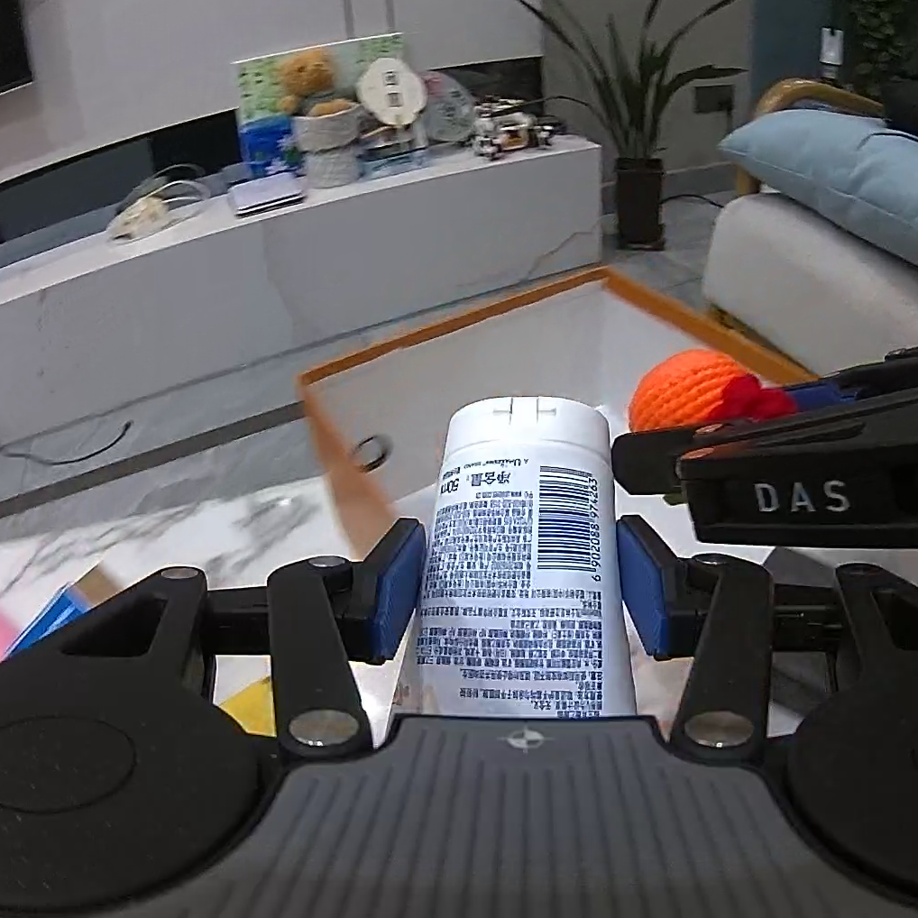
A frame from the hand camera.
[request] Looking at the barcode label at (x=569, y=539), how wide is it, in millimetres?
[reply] 13 millimetres.
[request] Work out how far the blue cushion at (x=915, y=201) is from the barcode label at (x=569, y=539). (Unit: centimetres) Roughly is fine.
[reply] 63 centimetres.
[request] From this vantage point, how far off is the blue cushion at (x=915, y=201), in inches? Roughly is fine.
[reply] 23 inches.
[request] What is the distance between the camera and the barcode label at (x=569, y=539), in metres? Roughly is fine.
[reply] 0.13 metres.
